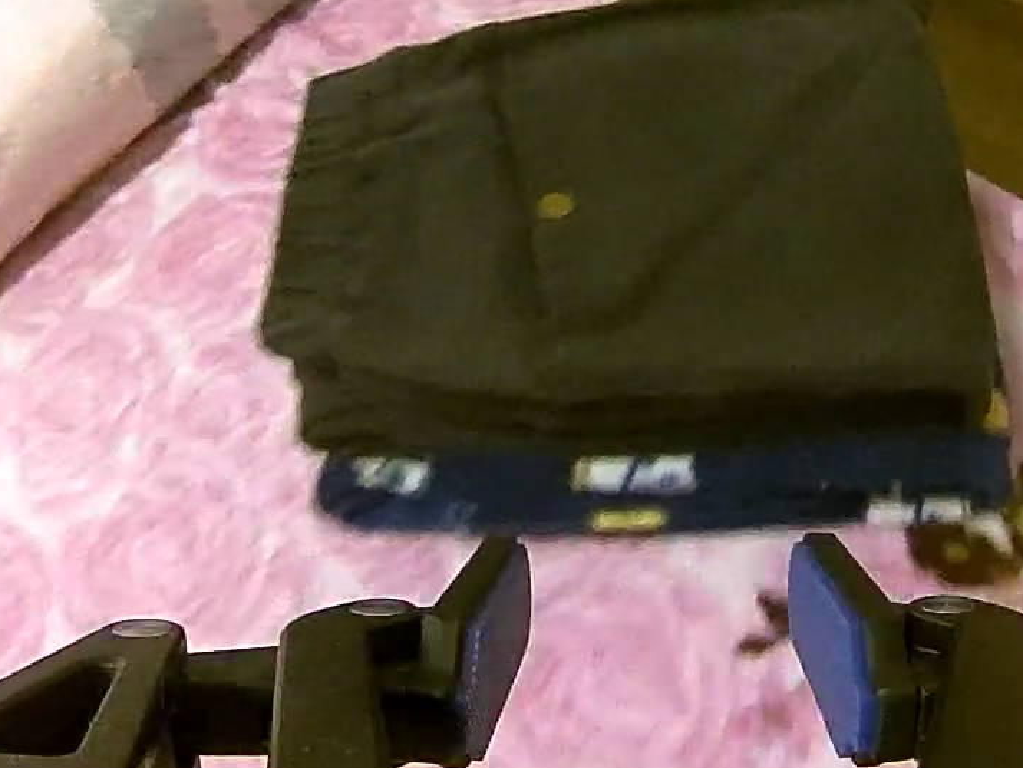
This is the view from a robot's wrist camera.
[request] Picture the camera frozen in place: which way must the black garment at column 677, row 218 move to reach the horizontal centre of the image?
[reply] left
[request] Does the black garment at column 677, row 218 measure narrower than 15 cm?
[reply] no
